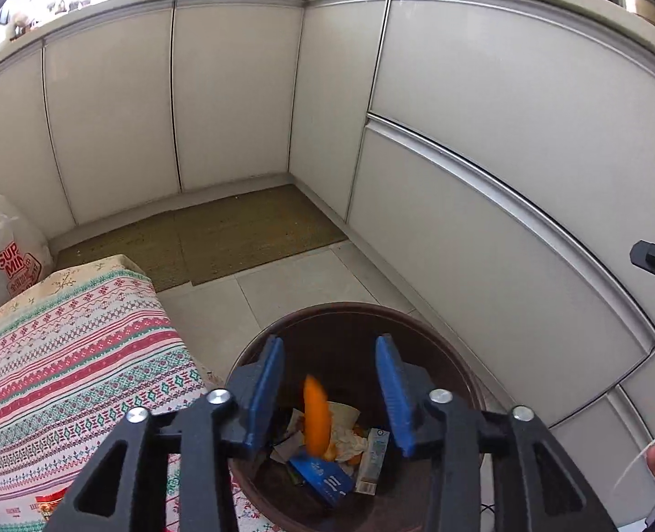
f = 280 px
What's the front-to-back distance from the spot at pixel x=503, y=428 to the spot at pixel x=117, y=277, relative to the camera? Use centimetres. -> 27.0
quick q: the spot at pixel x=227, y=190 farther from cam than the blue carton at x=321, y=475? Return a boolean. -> true
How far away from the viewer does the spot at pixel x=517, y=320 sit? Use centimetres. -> 40.2
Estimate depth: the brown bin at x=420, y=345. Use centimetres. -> 30.7
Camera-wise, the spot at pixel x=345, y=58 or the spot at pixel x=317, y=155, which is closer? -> spot at pixel x=345, y=58
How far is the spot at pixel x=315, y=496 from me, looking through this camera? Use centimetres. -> 34.1
